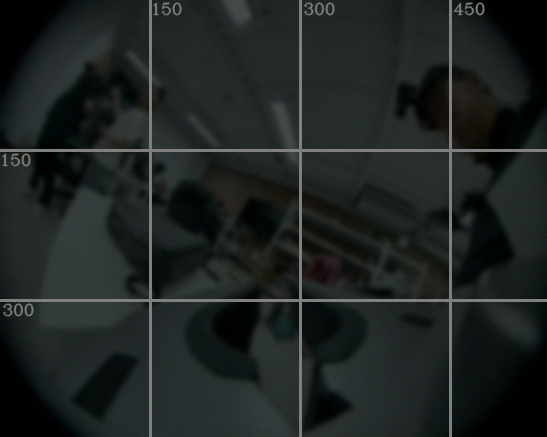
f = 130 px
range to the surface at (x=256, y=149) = 11.3 ft
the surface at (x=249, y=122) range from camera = 8.2 ft
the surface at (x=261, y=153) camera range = 11.5 ft
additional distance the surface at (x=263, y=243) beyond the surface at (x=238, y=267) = 2.5 ft
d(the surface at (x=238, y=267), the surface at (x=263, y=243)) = 3.2 ft
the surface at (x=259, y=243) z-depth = 11.0 ft
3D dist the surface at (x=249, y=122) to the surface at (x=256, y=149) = 3.2 ft
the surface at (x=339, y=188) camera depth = 10.0 ft
